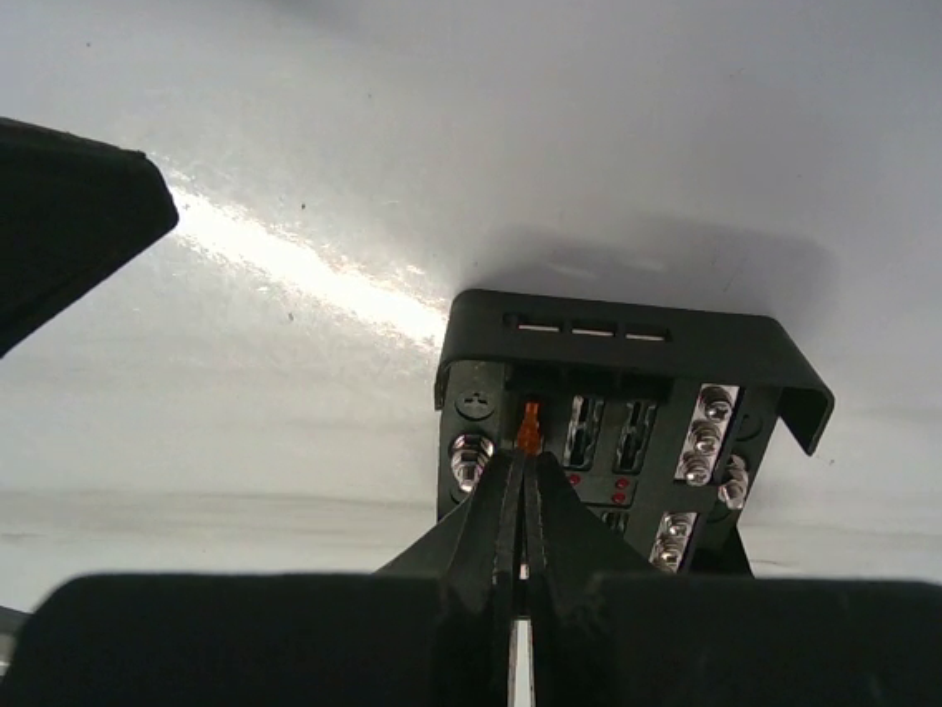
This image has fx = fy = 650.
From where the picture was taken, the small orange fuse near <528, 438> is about 15.3 cm away.
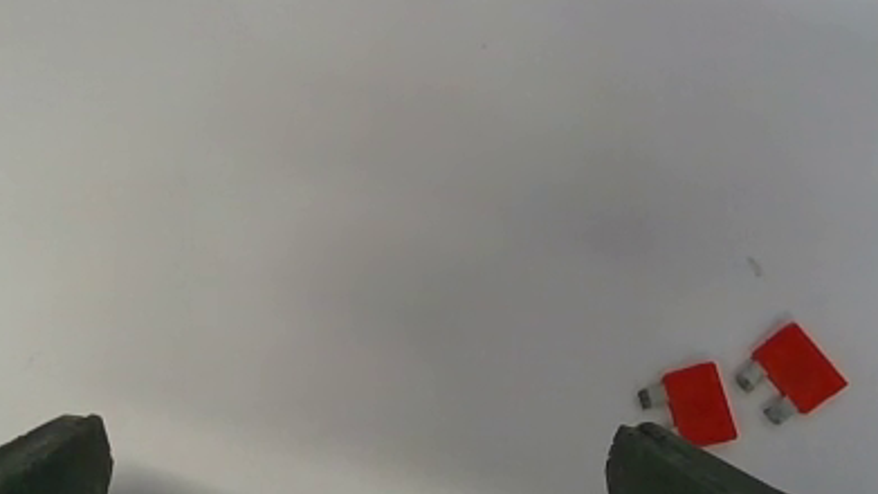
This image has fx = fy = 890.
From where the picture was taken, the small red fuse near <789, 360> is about 20.5 cm away.
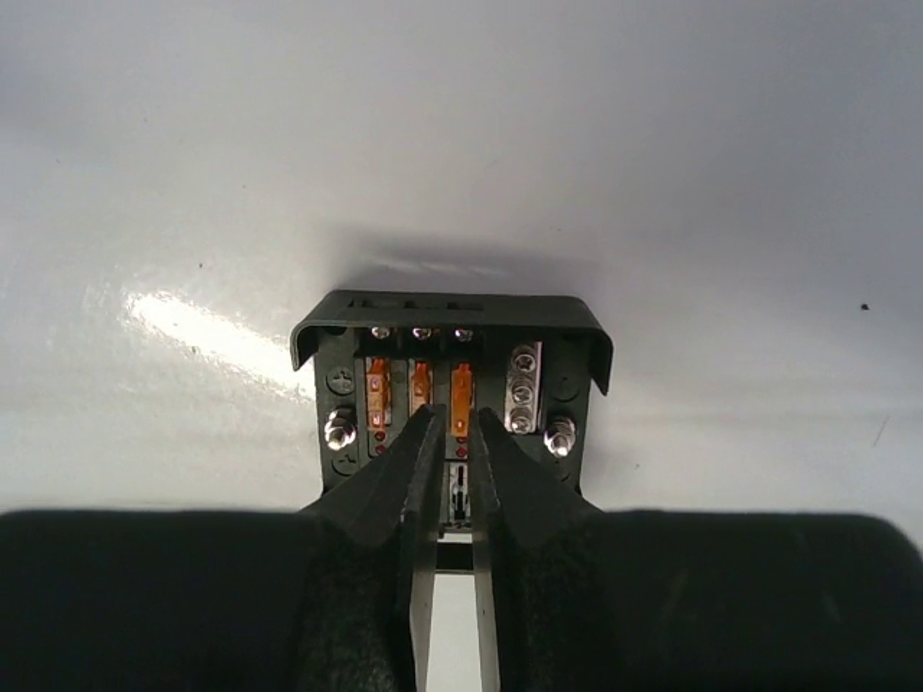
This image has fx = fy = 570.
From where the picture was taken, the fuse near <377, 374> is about 16.2 cm away.
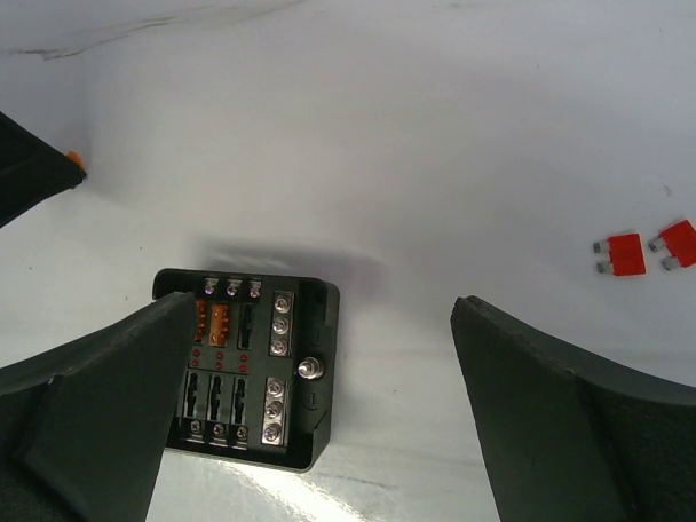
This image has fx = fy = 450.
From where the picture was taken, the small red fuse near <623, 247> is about 20.5 cm away.
